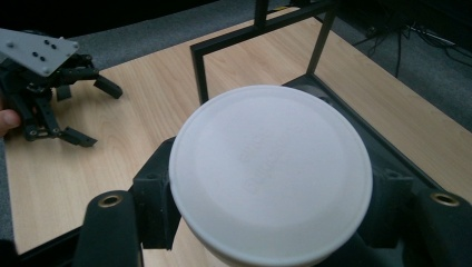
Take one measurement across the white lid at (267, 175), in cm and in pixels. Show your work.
Real span ≈ 6.2 cm
Edge pixels: (169, 175), (371, 175)
Span in pixels = 371 − 169 = 202 px
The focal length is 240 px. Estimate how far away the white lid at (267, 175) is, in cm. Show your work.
Distance from the camera = focal length × real span ÷ span in pixels = 240 × 6.2 ÷ 202 = 7.4 cm
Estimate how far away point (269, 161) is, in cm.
7.7
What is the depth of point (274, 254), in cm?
6.2
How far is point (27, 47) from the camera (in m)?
0.238
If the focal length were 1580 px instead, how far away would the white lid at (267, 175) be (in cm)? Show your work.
Distance from the camera = focal length × real span ÷ span in pixels = 1580 × 6.2 ÷ 202 = 48.5 cm
